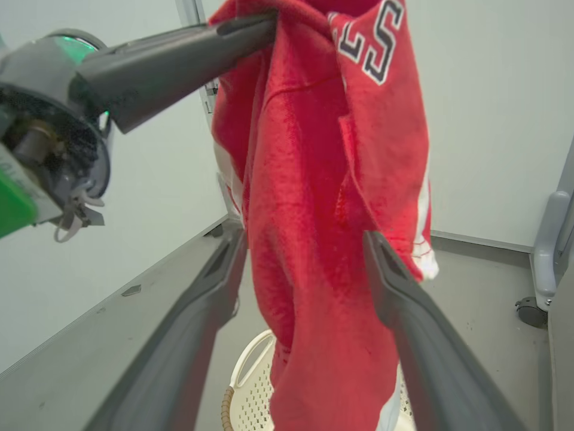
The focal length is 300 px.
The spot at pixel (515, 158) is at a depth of 63.7 cm.
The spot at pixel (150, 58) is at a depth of 9.9 cm.
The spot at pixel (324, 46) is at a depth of 11.3 cm.
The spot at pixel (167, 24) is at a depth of 76.1 cm.
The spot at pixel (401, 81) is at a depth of 11.5 cm.
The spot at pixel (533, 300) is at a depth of 60.2 cm.
